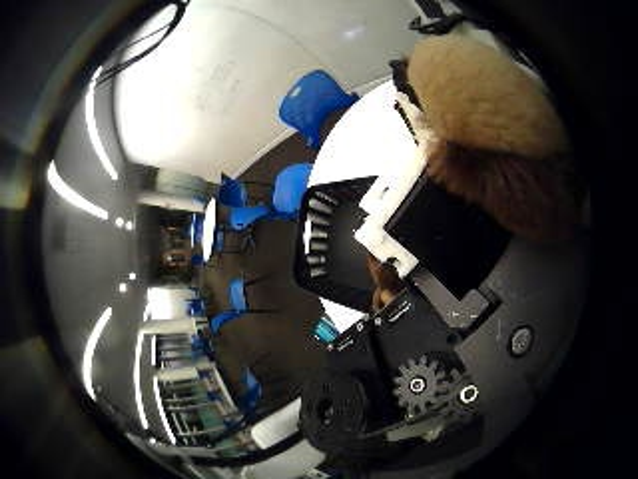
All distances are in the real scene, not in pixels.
Measure the point at column 236, row 268 to the point at column 224, row 194, straight line. -> 195 centimeters
How far is the point at column 258, row 256 away from the point at column 214, row 138? -> 234 centimeters
How much distance lies between the point at column 270, row 144 and the point at column 318, row 262, point to point? -> 280 centimeters
Is it the point at column 258, row 256 or the point at column 236, row 268 that's closer to the camera? -> The point at column 258, row 256
